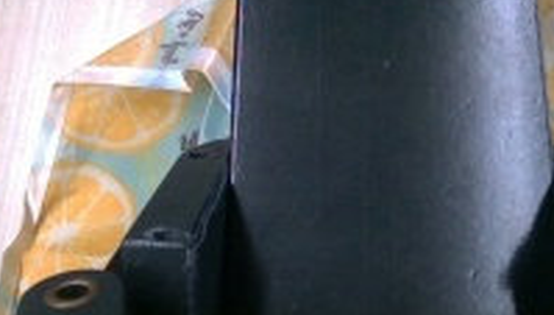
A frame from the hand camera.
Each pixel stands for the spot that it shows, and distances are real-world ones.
How far is the spot at pixel column 246, row 32 to the spot at pixel column 137, row 280?

1.7 inches

Tell me how far into the scene the spot at pixel column 137, row 280 sits, measured from the camera.

2.8 inches

Give me the range from the camera to the spot at pixel column 199, row 73.

7.7 inches

How far away does the spot at pixel column 76, row 277 sit from the point where this was shot?

2.8 inches

I need to know: is the spot at pixel column 98, row 101 over 3.9 inches from the camera? Answer yes or no.

yes

How far into the scene is the spot at pixel column 421, row 190, counting from the camera?

3.4 inches

Depth to the spot at pixel column 243, row 249, please.

3.4 inches

